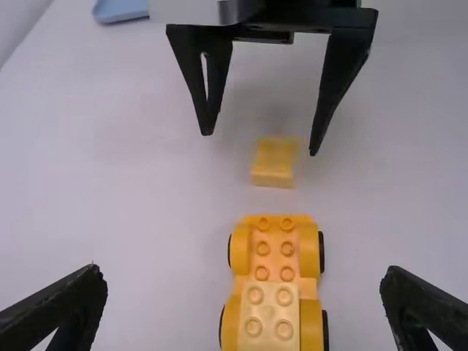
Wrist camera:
[request] The gripper must shift which way to line up with the yellow wheeled chassis at <274, 248>, left or right?
[reply] right
[request] Forward distance along the approach axis, fingertips to the yellow wheeled chassis at <274, 248> in centimeters?
[reply] 6.9
